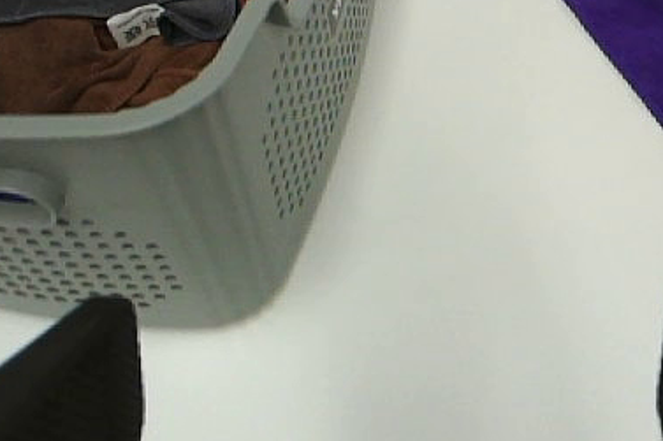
If the gripper were to line up with the basket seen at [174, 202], would it shift left or right?
Left!
Which way should the end effector shift to line up with the brownish cloth seen at [44, 65], left or right?
The answer is left.
